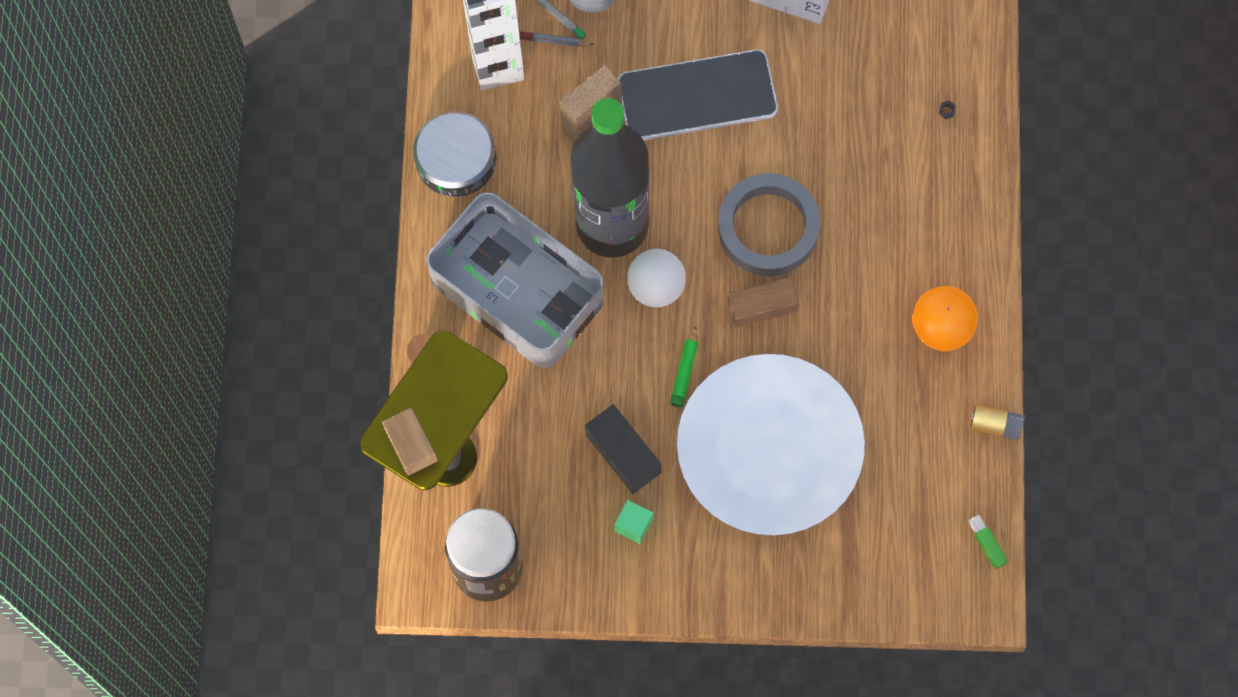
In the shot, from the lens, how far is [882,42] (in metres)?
2.85

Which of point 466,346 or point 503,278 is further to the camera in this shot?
point 503,278

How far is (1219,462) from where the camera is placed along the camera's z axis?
12.035 feet

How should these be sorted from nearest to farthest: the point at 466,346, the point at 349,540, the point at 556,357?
the point at 466,346, the point at 556,357, the point at 349,540

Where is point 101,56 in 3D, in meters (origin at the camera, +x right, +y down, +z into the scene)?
(-0.557, -0.314, 2.897)

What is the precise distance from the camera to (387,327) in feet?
12.27

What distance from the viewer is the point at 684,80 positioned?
9.300 feet

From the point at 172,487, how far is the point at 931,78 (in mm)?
1137

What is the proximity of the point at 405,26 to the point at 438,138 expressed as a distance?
1119 millimetres

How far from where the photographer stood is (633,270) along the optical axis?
8.960ft

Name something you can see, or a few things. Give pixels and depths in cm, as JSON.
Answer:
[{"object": "plate", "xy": [771, 444], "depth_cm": 272.0}, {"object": "marker", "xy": [685, 370], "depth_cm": 273.4}]

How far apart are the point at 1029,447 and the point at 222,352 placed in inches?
44.01

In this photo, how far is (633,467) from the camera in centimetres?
268.0

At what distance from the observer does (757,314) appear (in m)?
2.74

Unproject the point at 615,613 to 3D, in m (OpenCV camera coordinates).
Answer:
(-0.003, 0.263, 2.675)

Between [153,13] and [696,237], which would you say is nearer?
[696,237]

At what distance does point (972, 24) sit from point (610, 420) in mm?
589

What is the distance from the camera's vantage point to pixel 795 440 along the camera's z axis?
2721 mm
